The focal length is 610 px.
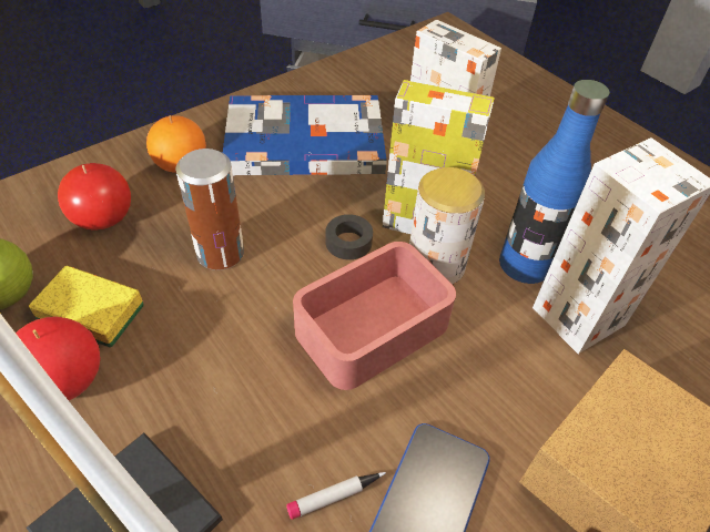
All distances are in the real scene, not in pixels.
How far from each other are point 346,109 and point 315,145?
9.1 centimetres

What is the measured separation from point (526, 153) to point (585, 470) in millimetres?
481

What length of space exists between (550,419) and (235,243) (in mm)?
366

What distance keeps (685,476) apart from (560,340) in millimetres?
189

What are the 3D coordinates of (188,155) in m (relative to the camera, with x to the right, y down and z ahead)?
(-0.164, -0.108, 0.602)

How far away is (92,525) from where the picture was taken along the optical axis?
0.487 metres

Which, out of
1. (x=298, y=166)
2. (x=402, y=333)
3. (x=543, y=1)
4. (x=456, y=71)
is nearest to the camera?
(x=402, y=333)

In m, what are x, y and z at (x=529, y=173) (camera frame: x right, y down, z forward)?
(0.171, -0.091, 0.601)

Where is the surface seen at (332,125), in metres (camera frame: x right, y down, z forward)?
(-0.031, -0.188, 0.823)

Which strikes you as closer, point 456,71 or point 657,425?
point 657,425

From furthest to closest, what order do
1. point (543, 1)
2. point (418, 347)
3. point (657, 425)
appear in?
point (543, 1)
point (418, 347)
point (657, 425)

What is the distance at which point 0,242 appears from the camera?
24.17 inches

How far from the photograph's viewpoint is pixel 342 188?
0.777 m

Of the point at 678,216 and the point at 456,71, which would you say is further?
the point at 456,71

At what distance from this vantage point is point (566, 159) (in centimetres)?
56.6

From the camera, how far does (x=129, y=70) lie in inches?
82.74

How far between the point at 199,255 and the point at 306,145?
0.718 ft

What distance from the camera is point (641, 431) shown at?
497 millimetres

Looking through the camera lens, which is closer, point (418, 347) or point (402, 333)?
point (402, 333)

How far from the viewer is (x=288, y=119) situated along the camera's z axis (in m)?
0.829

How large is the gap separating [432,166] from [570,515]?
354mm

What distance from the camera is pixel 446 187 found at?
603mm

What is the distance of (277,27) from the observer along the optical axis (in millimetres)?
1322
